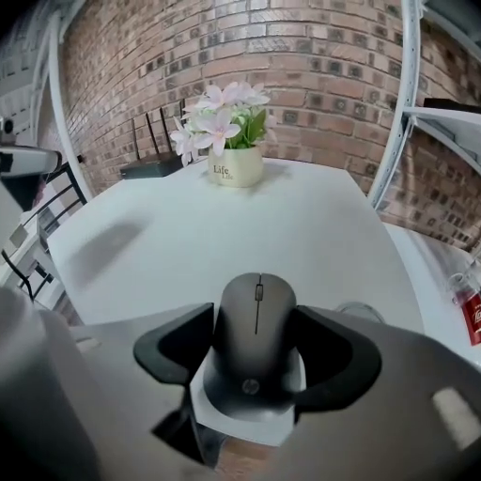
<question>Depth-wise, the mouse or the flower pot: which comes first? Format: JSON</question>
<answer>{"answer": "mouse"}</answer>
<question>Please check if the flower pot's width goes beyond 1 inch. Format: JSON</question>
<answer>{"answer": true}</answer>
<question>Checking: how far is the mouse @ <254, 343> from the flower pot @ <239, 167> (inches)? Format: JSON</question>
<answer>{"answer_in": 10.9}</answer>
